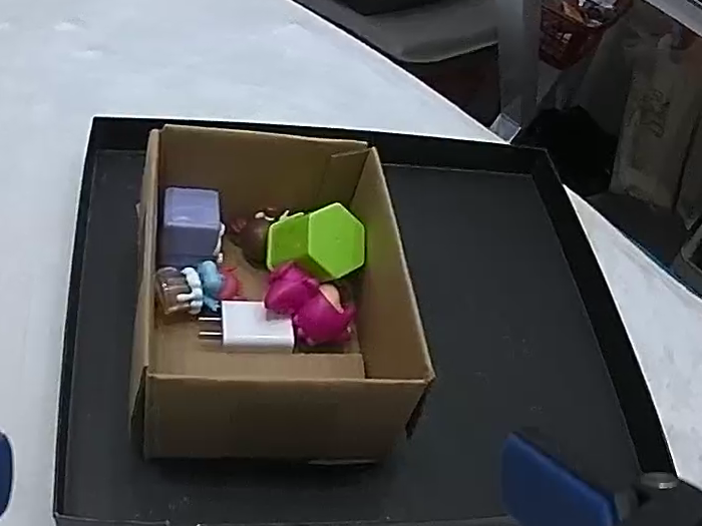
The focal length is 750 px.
Q1. Which horizontal direction in the frame leads the green hexagonal block seen at column 330, row 241 to the lilac cube seen at column 192, row 223?
A. right
B. left
A1. B.

Q2. To get the lilac cube seen at column 192, row 223 to the brown cardboard box seen at column 270, row 417, which way does it have to go in the frame: down or up?
A. down
B. up
A2. A.

Q3. Does the green hexagonal block seen at column 330, row 241 have a width below 20 mm?
A. No
B. Yes
A3. A.

